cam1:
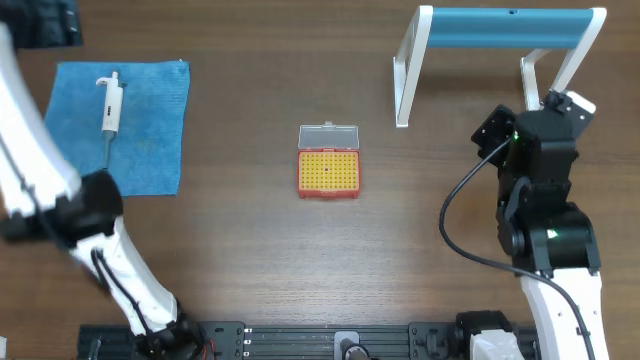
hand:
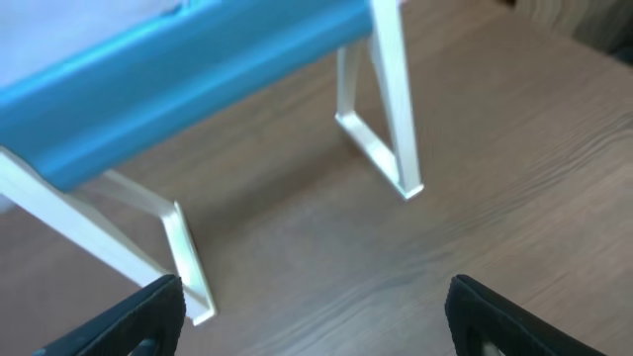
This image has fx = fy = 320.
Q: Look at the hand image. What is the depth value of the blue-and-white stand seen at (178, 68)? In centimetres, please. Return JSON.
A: {"estimate_cm": 20.4}
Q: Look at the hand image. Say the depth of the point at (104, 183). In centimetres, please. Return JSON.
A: {"estimate_cm": 30.1}
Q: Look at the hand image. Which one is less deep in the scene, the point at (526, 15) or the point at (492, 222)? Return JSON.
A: {"estimate": "point at (492, 222)"}
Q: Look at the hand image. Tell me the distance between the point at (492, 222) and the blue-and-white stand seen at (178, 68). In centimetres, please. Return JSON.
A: {"estimate_cm": 35.2}
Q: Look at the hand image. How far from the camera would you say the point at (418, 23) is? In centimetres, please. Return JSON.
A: {"estimate_cm": 57.4}
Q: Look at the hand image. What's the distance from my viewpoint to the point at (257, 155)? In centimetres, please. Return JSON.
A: {"estimate_cm": 48.5}
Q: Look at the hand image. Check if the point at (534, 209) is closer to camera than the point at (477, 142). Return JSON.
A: {"estimate": true}
